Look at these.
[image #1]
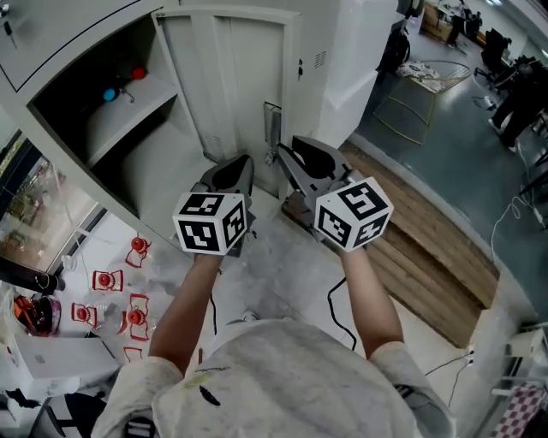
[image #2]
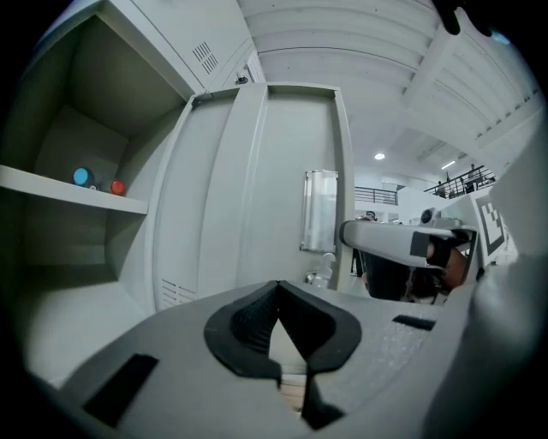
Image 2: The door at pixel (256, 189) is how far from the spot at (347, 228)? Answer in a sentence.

The distance separating the spot at (347, 228) and the door at pixel (256, 189) is roughly 107 millimeters.

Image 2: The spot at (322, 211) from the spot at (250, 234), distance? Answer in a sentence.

The spot at (322, 211) and the spot at (250, 234) sit about 87 millimeters from each other.

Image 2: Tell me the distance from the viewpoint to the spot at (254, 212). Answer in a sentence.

The camera is separated from the spot at (254, 212) by 150 millimeters.

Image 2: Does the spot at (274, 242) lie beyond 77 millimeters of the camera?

yep

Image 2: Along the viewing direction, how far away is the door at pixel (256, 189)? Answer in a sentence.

From where the picture was taken, the door at pixel (256, 189) is about 152 millimeters away.

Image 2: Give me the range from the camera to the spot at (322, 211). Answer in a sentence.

The spot at (322, 211) lies at roughly 138 millimeters from the camera.

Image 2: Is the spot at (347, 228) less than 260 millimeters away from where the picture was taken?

yep

